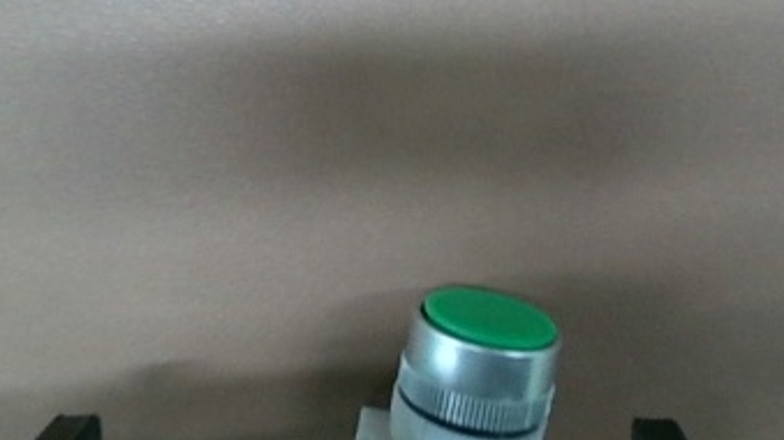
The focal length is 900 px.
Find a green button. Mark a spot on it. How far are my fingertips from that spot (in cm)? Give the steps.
Where the fingertips would meet: pixel (369, 439), depth ≈ 16.4 cm
Green button: pixel (493, 320), depth ≈ 16.3 cm
Ahead = object depth − fingertip depth = 16.3 − 16.4 = -0.1 cm
Right of the fingertips ≈ 2.3 cm
Down from the fingertips ≈ -2.2 cm
Total distance = √(ahead² + right² + down²) = √((-0.1)² + 2.3² + (-2.2)²) = 3.2 cm
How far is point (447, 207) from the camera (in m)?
0.173
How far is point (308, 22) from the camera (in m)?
0.166
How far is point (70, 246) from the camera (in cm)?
16.9
